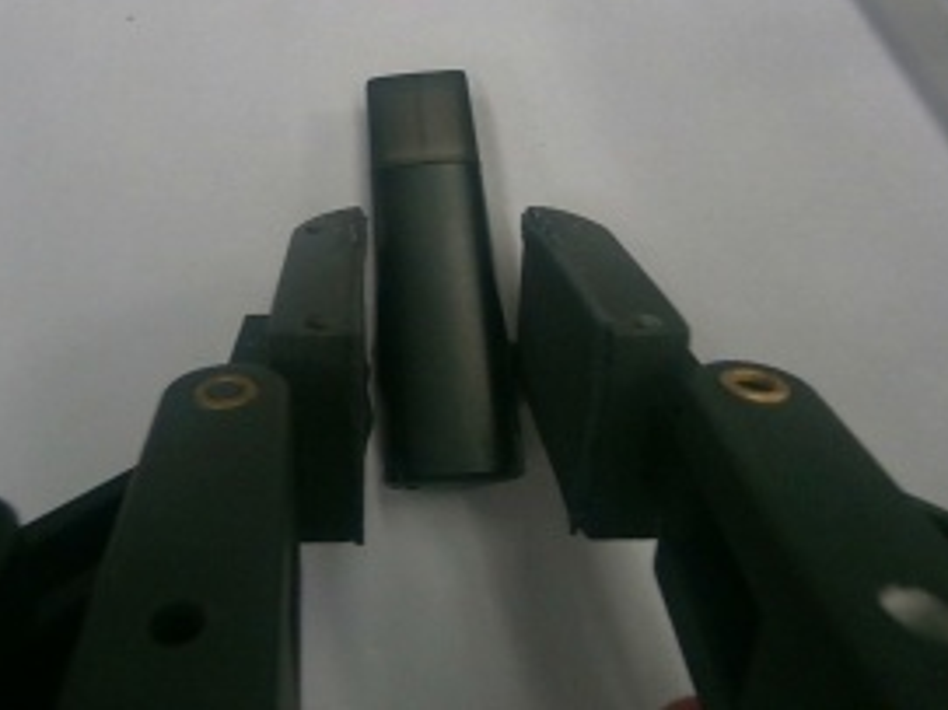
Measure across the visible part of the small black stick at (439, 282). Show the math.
Actual size ≈ 5.6 cm
Opposite edges: (424, 76), (454, 480)
Apparent size = √((454 − 424)² + (480 − 76)²) = 405 px
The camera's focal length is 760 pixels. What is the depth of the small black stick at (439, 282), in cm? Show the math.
Distance from the camera = focal length × actual size ÷ apparent size = 760 × 5.6 ÷ 405 = 10.5 cm
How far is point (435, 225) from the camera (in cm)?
9.9
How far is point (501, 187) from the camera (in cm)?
11.6
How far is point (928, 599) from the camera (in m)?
0.048
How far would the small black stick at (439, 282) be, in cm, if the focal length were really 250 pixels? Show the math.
Distance from the camera = focal length × actual size ÷ apparent size = 250 × 5.6 ÷ 405 = 3.5 cm
